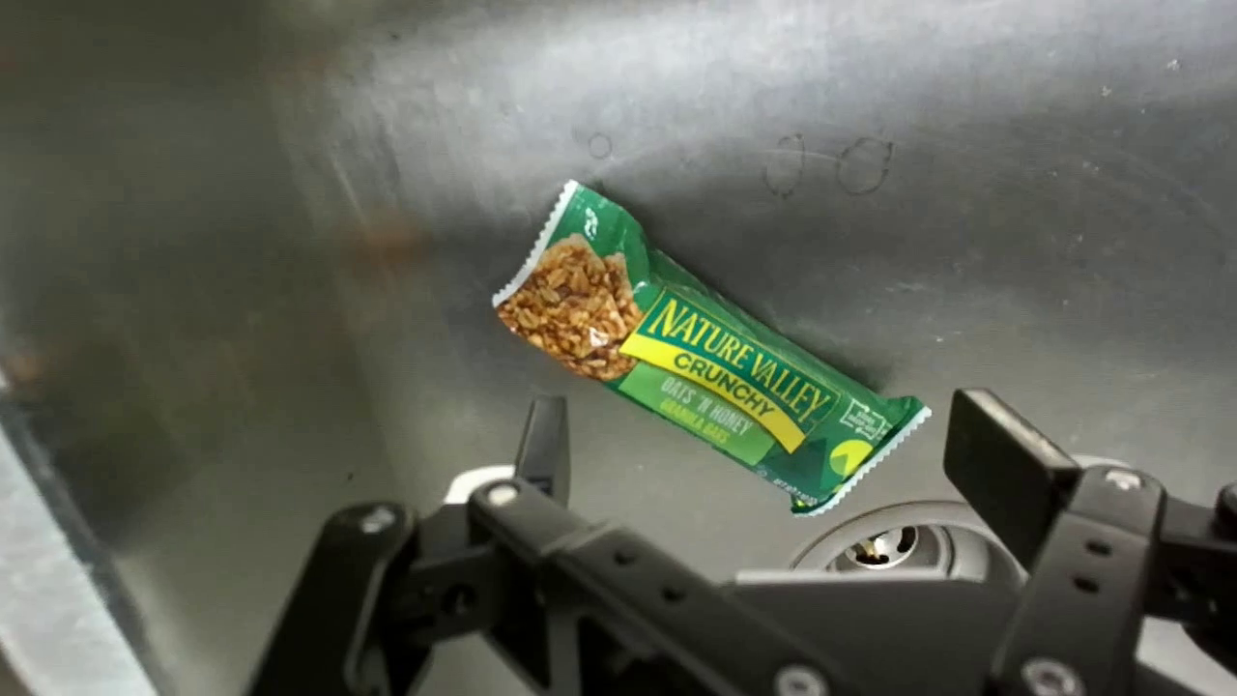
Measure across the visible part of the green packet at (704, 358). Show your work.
Actual span: about 12.8 cm
Edge pixels: (534, 248), (871, 467)
Span in the image = sqrt((871 - 534)^2 + (467 - 248)^2) = 402 px
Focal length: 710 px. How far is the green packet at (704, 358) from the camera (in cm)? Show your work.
Distance from the camera = focal length * actual span / span in the image = 710 * 12.8 / 402 = 22.6 cm
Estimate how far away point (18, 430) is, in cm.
10.6
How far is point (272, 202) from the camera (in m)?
0.177
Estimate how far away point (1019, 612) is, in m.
0.077
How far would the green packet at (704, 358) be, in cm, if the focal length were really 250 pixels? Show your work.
Distance from the camera = focal length * actual span / span in the image = 250 * 12.8 / 402 = 8.0 cm
